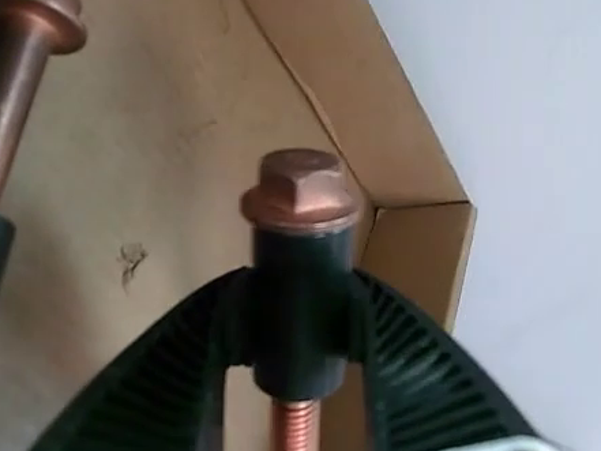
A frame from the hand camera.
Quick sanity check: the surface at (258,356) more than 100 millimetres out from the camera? Yes.
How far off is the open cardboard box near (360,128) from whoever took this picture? 210 millimetres.
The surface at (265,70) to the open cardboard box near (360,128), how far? 40 millimetres.
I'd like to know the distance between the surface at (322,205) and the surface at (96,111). 62 millimetres.
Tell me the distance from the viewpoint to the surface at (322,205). 112 millimetres.
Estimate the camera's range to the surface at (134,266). 146 millimetres.
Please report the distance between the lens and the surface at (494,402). 92 millimetres.
